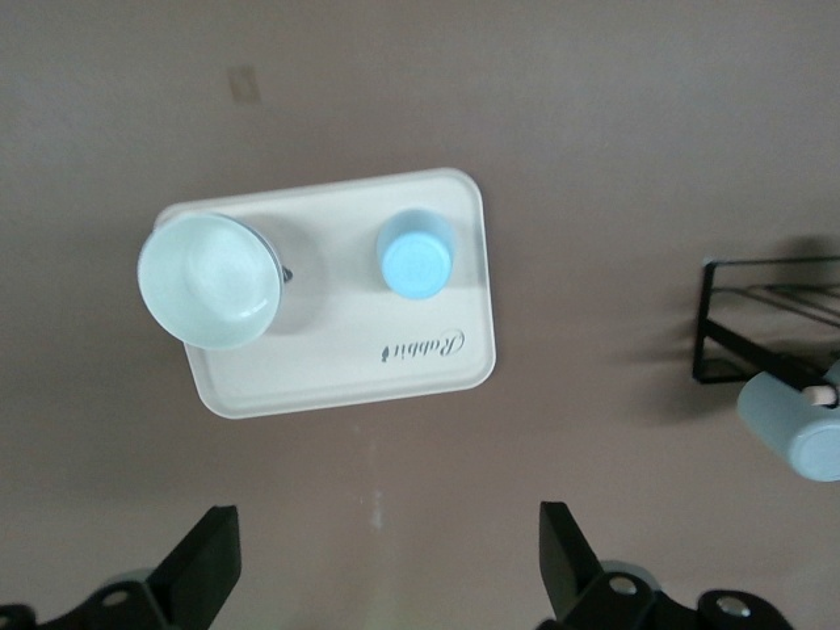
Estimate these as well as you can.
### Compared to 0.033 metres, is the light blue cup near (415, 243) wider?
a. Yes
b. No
a

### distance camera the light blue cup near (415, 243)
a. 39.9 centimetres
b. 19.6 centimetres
a

